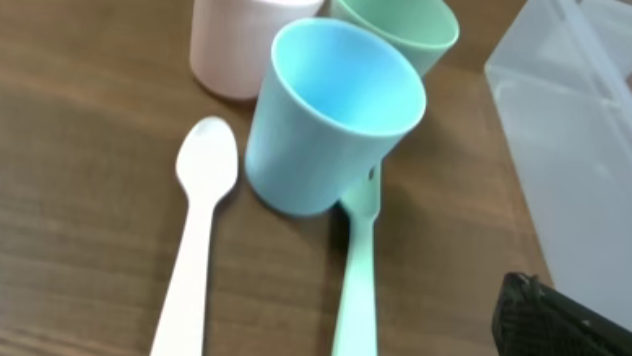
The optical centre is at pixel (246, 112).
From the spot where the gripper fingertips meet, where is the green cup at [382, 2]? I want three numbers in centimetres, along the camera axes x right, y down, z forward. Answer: (8.7, -10.2, 23.3)
